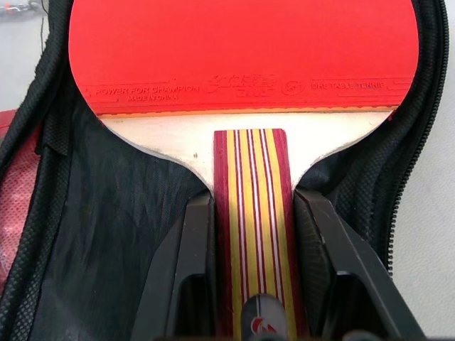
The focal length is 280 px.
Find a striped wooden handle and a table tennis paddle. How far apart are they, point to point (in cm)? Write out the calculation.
Striped wooden handle: pixel (253, 192), depth ≈ 8.8 cm
Table tennis paddle: pixel (242, 91), depth ≈ 10.4 cm
Gap across the image ≈ 3.6 cm
Depth gap = 10.4 - 8.8 = 1.6 cm
Total distance = √(gap across the image² + depth gap²) = √(3.6² + 1.6²) = 3.9 cm
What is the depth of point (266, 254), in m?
0.078
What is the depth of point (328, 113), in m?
0.105
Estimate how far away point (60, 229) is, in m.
0.106
